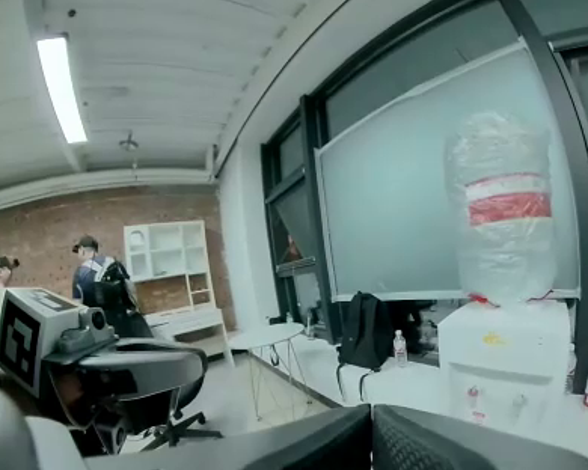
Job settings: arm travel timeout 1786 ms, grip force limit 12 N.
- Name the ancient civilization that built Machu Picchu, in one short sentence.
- The Inca civilization built Machu Picchu.
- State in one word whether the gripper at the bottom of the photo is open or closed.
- Closed
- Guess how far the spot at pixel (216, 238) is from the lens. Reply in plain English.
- The depth is 13.4 feet.
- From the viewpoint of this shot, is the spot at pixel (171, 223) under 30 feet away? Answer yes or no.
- Yes.
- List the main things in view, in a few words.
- Water dispenser, backpack, bottle, round table, shelves, office chair, people
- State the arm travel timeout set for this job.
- 1786 ms
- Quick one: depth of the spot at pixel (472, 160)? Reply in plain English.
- Approximately 1.4 feet.
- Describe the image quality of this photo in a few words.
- Slightly soft, with wide-angle distortion
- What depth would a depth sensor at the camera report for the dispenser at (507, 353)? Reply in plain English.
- Depth: 1.0 feet.
